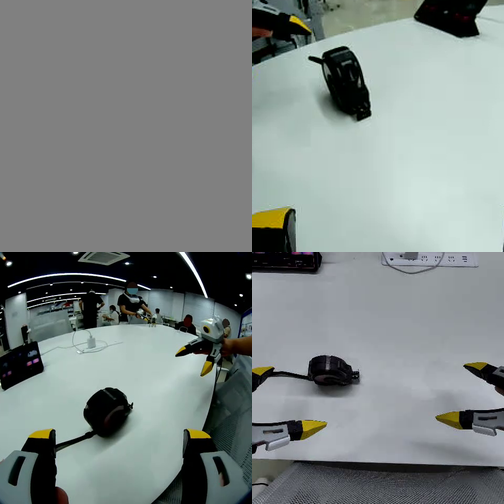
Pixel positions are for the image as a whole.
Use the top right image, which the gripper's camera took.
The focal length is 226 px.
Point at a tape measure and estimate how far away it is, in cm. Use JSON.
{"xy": [344, 76], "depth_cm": 30.3}
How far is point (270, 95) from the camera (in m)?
0.38
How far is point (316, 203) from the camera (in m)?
0.21
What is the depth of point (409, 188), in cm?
22.5
